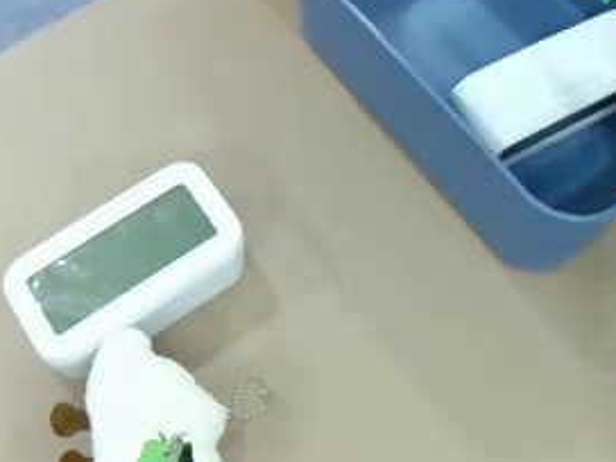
depth reading for the table at <454, 404>	47.2 centimetres
the spot at <411, 336> camera depth	48.9 centimetres
camera range gap the spot at <592, 1> over the spot at <48, 404>	9.1 centimetres
